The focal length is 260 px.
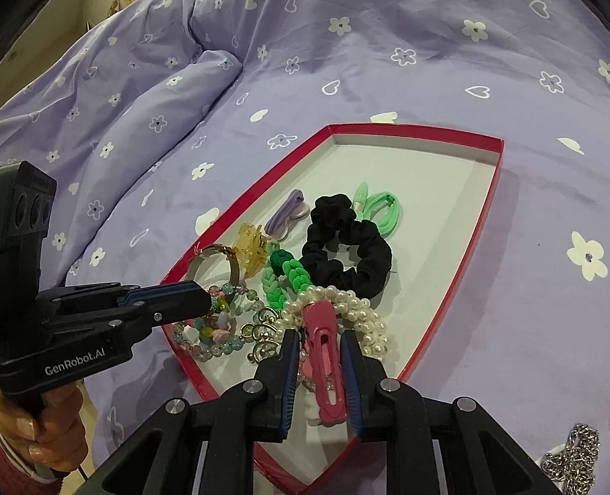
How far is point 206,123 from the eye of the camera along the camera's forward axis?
0.54 m

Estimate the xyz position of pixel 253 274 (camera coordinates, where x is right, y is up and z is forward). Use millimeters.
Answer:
(-42, -22, 207)

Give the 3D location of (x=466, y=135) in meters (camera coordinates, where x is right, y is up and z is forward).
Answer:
(0.146, 0.108, 0.187)

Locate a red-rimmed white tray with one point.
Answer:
[497,160]

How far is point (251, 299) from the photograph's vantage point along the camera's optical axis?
18.4cm

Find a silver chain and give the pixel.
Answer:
(573, 463)

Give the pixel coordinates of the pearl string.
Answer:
(352, 310)

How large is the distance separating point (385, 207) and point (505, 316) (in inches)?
4.74

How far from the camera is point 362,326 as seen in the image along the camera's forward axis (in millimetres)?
121

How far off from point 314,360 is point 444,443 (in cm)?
7.1

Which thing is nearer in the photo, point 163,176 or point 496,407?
point 496,407

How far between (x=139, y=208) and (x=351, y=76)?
44.0cm

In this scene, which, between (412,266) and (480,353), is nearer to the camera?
(480,353)

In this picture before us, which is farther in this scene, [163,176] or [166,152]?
[166,152]

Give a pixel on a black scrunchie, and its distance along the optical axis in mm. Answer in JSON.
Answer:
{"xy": [347, 251], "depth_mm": 178}

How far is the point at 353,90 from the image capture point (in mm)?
345

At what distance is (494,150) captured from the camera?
0.17 meters

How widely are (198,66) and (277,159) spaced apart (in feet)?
1.69

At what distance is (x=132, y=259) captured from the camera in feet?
0.98

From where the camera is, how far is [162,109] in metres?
0.49

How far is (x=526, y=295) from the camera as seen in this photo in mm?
110

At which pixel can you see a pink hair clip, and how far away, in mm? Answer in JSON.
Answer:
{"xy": [325, 360], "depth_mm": 112}
